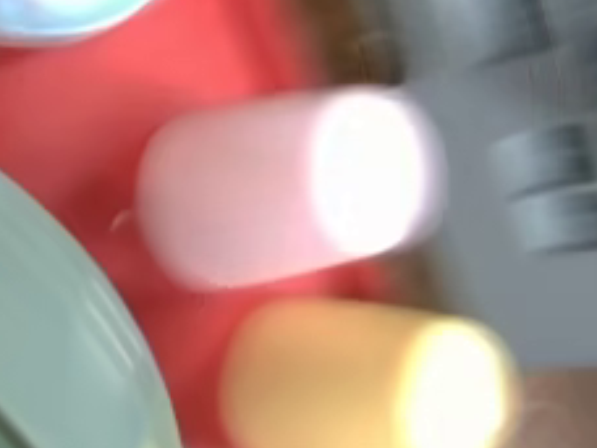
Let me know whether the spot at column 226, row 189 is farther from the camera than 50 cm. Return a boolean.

false

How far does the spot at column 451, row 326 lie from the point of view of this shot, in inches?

12.6 in

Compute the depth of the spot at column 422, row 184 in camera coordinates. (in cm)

28.4 cm

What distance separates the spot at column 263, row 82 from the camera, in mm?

351 mm

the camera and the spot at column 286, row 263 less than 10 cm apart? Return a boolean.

false

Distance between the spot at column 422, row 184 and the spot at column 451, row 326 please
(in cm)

6.4 cm

